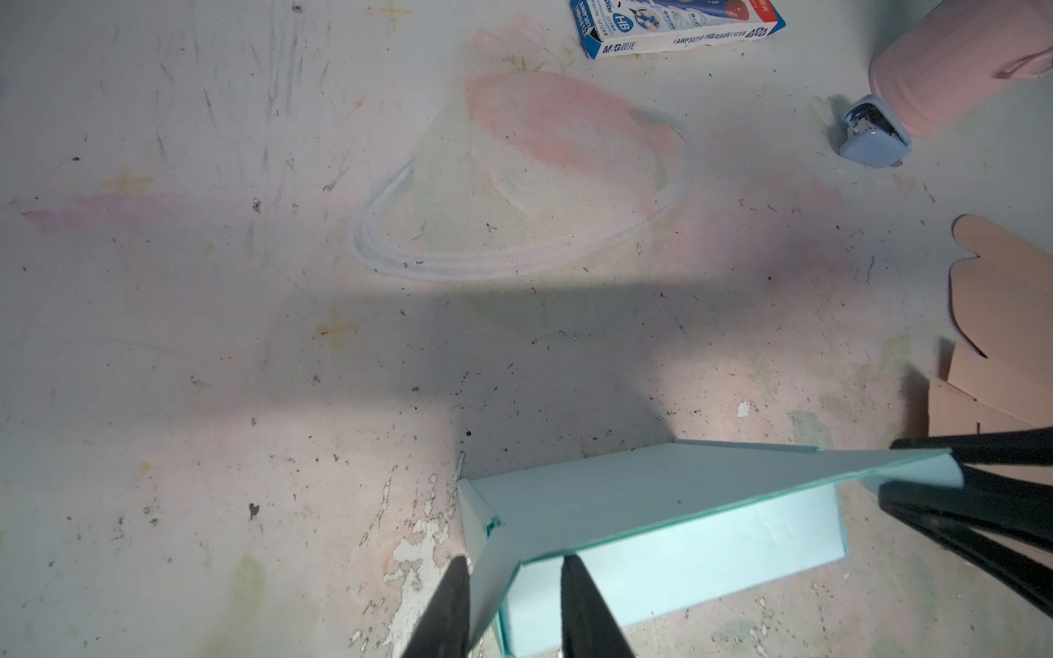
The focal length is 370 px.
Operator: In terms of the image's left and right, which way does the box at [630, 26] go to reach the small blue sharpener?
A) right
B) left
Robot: A)
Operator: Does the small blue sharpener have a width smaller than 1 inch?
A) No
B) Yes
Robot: A)
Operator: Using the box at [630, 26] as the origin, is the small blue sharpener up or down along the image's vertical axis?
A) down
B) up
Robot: A)
